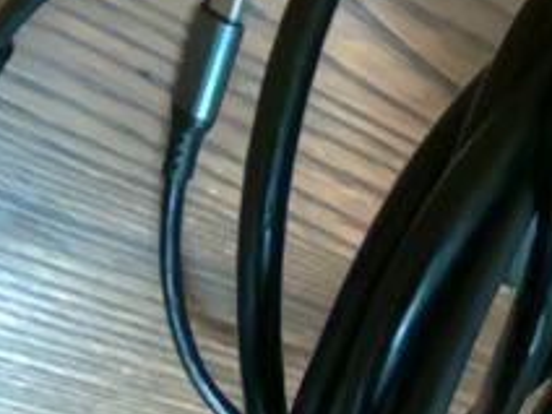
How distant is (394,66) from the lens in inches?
7.65

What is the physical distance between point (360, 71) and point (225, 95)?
0.100ft

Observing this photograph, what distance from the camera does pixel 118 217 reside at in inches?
7.76

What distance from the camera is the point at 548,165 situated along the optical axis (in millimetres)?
75

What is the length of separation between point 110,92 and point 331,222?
6.1 centimetres

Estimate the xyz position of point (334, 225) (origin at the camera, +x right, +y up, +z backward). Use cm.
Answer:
(1.5, -0.5, -21.1)

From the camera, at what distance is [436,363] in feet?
0.252

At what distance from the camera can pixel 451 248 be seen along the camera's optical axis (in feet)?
0.247

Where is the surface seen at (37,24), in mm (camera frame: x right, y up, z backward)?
(-45, 35, -174)

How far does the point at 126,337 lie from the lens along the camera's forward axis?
21.3cm

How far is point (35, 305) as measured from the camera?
0.203 m

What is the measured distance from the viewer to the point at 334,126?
198mm

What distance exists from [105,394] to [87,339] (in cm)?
1.8

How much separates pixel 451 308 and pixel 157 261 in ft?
0.445

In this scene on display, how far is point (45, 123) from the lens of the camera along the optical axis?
0.184 m

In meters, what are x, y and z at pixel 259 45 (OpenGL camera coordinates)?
(-0.003, 0.034, -0.185)
